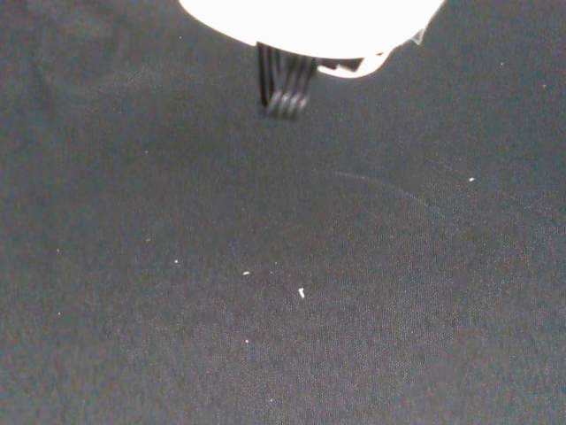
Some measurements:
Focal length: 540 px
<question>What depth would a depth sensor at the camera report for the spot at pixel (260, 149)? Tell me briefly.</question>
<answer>219 millimetres, roughly.</answer>
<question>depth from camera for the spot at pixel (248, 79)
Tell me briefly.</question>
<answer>About 218 millimetres.</answer>
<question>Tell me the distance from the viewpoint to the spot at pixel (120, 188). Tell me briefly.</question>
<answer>Estimated at 222 millimetres.</answer>
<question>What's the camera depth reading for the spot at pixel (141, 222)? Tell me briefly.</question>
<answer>About 223 millimetres from the camera.</answer>
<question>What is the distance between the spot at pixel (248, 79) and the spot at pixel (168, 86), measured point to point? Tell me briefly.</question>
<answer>~33 millimetres</answer>
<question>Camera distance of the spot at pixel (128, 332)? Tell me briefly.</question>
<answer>Somewhere near 226 millimetres.</answer>
